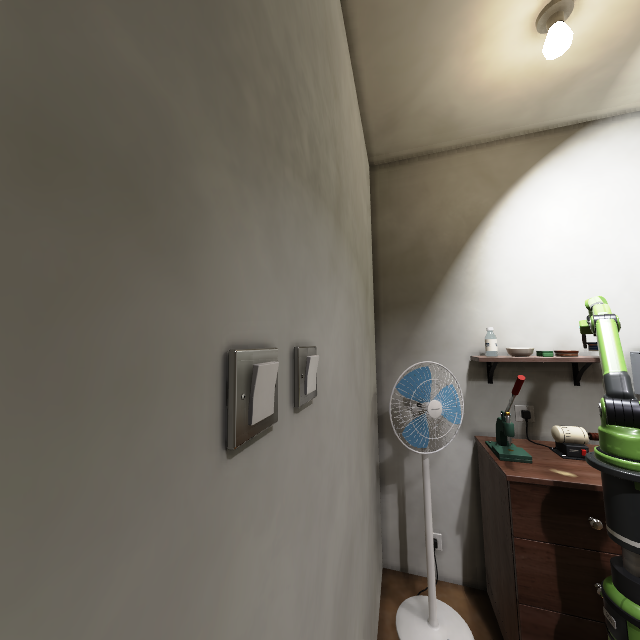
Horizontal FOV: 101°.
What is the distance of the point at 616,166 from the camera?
53.07 inches

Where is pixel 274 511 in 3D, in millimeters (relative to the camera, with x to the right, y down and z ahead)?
(-53, 223, 306)

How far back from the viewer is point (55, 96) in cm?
12.1

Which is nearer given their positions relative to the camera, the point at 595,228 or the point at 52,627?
the point at 52,627

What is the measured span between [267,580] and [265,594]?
0.037 feet

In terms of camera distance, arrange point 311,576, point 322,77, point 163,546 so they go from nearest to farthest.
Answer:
point 163,546
point 311,576
point 322,77

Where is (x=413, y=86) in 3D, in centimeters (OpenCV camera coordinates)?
(42.6, -106.3, 119.5)

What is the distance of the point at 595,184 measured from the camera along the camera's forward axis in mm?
1367

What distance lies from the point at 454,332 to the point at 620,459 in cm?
84.9

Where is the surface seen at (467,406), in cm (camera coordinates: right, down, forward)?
(81.7, 47.9, 145.4)

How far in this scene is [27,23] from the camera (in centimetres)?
11.3

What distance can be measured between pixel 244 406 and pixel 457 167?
1886 millimetres

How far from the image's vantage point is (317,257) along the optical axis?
514 millimetres

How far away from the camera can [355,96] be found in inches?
46.75

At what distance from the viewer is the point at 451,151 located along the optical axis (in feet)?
5.21

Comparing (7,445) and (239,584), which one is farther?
(239,584)

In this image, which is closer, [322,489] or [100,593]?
[100,593]

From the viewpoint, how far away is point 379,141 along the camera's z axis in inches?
59.79

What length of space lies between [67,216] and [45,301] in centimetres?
4.2

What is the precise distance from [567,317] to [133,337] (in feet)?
6.02

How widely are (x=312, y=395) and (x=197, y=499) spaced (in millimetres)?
241

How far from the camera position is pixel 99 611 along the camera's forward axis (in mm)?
130

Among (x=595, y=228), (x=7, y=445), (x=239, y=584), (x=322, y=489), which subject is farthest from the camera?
(x=595, y=228)
